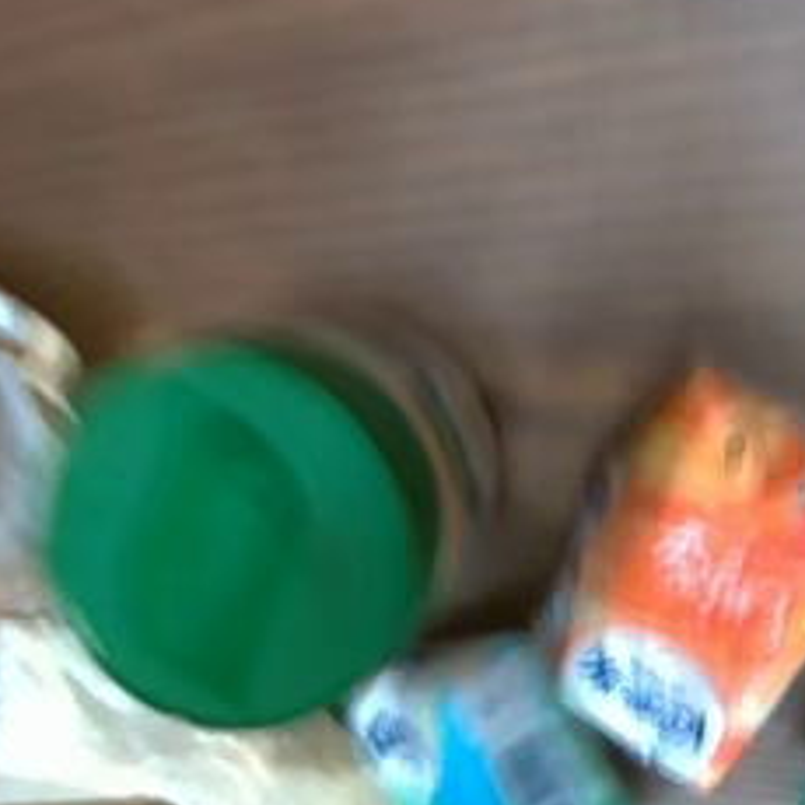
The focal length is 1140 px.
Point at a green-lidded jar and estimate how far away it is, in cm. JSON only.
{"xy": [274, 498], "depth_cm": 18.1}
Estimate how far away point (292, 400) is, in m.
0.175
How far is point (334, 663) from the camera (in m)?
0.186
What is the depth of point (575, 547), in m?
0.246
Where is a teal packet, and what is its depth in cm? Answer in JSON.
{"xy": [491, 764], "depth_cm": 23.9}
